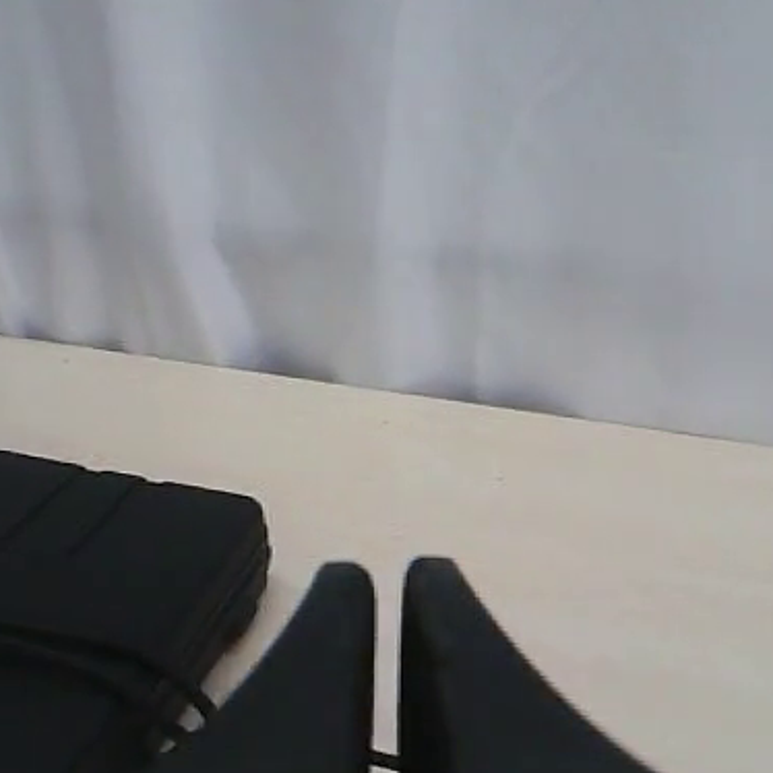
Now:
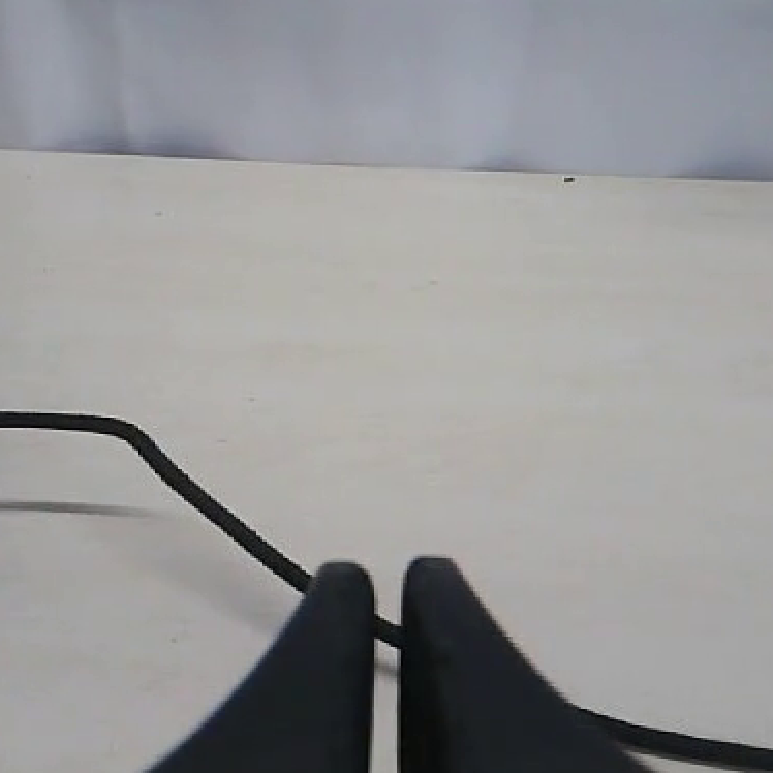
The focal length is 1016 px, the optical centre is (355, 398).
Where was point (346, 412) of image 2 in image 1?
[682, 759]
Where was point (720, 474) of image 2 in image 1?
out of view
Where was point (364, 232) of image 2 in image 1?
[706, 521]
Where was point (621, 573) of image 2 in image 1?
out of view
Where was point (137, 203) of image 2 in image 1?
[480, 460]
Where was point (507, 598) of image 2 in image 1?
out of view
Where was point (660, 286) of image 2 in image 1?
out of view
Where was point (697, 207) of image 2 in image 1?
out of view
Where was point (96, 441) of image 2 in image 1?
hidden
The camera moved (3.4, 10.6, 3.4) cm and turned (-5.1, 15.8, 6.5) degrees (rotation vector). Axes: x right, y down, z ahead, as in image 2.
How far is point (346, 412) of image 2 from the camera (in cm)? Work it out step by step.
Match in image 1: (682, 759)
Lens distortion: small
With the camera's turn undone = (682, 759) rotated by (5.1, -15.8, -6.5) degrees = (418, 623)
Parallax in y = 623 - 412 = 211 px
Pixels from centre = 623 - 398 = 225 px
Depth = (focal length * move down - pixels from centre * move ahead) / parallax = (1016 * 10.6 - 225 * 3.4) / 211 = (10769.6 - 765) / 211 = 10004.6 / 211 = 47.4 cm
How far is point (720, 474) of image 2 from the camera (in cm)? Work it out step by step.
Match in image 1: out of view, so can't triangulate
Estimated depth ≈ 44.7 cm
